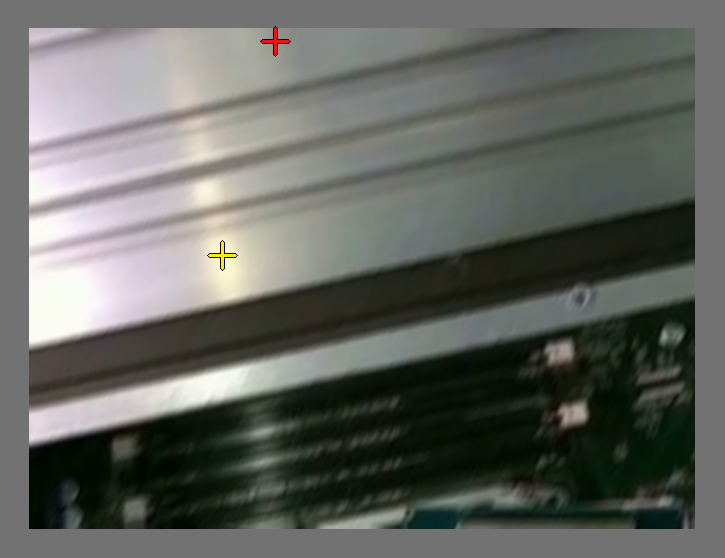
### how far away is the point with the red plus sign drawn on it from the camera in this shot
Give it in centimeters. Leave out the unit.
38.3

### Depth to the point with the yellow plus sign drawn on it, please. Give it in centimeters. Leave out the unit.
38.2

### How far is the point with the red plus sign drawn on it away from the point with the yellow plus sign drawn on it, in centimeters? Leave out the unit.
8.7

